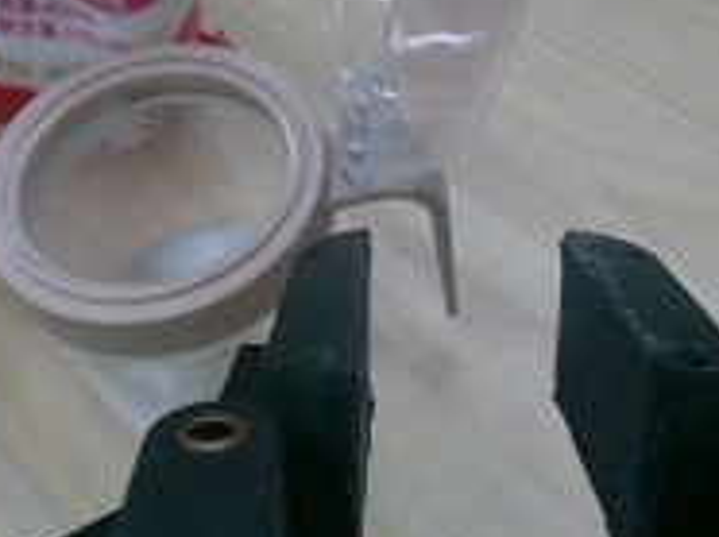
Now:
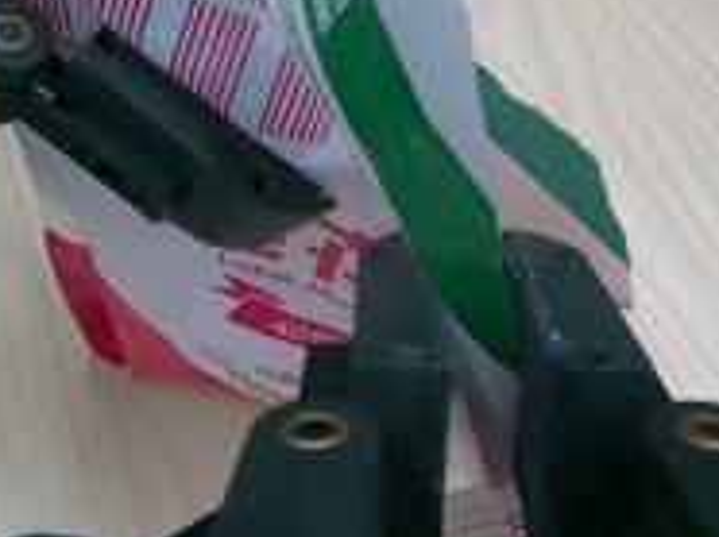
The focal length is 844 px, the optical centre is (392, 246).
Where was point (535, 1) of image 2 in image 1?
out of view
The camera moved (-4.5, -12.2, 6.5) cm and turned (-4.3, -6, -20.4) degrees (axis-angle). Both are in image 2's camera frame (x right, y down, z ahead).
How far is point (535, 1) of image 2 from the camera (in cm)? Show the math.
Match in image 1: out of view, so can't triangulate
Estimated depth ≈ 32.5 cm
